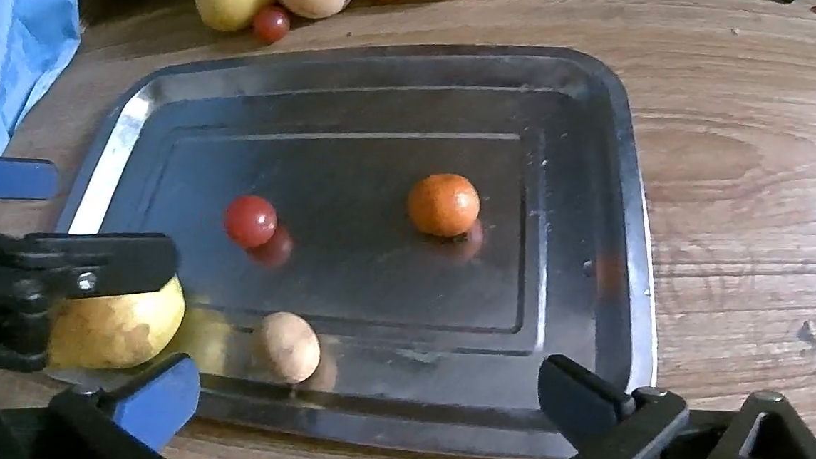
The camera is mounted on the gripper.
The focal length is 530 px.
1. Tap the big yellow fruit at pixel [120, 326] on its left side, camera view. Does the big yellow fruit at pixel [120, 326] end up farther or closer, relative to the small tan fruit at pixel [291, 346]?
Closer.
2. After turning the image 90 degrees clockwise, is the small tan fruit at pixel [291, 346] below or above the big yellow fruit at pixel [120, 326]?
Below.
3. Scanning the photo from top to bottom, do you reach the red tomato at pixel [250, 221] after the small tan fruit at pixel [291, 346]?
No.
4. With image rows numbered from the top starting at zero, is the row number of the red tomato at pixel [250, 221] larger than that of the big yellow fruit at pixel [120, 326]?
No.
